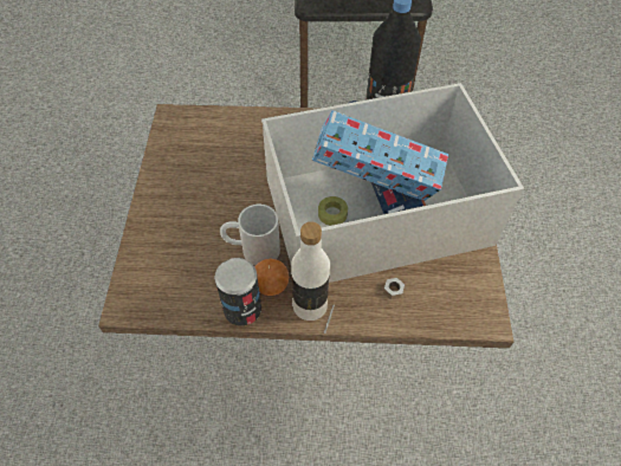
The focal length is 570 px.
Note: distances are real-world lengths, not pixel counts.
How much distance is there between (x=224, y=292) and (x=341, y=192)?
36.5 centimetres

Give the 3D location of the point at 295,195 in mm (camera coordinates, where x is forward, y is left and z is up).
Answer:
(1137, 30, 74)

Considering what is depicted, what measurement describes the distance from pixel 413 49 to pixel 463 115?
0.158m

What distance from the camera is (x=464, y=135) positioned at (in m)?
1.097

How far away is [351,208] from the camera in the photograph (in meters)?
1.120

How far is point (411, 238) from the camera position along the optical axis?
3.200 ft

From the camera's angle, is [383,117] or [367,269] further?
[383,117]

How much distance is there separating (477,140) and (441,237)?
19.8cm

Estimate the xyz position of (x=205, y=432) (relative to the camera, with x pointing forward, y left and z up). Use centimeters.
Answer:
(152.4, 28.0, -53.0)

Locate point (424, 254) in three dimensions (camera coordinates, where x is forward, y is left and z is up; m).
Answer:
(1.036, -0.204, -0.039)

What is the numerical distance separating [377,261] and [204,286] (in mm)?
313

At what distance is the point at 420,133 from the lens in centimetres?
115.7

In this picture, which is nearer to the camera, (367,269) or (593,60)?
(367,269)

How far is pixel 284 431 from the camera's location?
152.8 centimetres

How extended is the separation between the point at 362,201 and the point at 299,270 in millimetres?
310

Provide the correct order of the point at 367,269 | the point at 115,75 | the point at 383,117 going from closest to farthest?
the point at 367,269 → the point at 383,117 → the point at 115,75

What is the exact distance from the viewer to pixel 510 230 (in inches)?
74.75

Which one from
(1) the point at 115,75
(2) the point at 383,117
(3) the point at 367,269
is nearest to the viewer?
(3) the point at 367,269

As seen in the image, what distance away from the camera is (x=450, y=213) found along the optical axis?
0.942 m

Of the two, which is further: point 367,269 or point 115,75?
point 115,75

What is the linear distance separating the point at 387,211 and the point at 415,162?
0.358 feet

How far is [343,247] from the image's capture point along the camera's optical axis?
3.100 feet

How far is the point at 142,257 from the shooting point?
105.8cm
